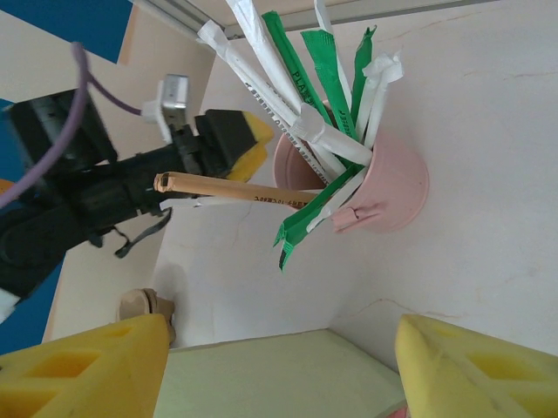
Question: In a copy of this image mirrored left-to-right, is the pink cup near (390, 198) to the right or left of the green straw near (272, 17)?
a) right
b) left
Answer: b) left

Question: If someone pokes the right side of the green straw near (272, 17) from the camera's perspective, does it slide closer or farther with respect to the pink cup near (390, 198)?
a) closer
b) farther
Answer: b) farther

